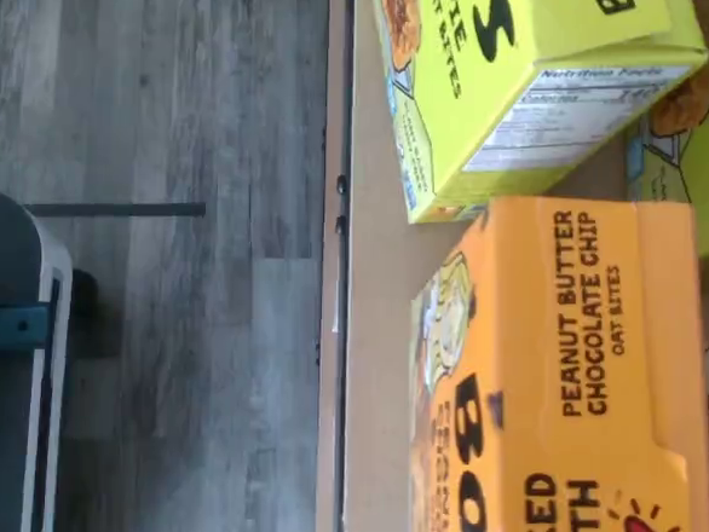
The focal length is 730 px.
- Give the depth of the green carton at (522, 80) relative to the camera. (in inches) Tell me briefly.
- The depth of the green carton at (522, 80) is 7.4 inches.
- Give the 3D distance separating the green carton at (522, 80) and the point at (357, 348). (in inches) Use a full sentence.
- The green carton at (522, 80) and the point at (357, 348) sit about 6.0 inches from each other.
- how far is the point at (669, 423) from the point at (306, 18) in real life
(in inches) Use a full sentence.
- The segment joining the point at (306, 18) and the point at (669, 423) has a length of 42.1 inches.
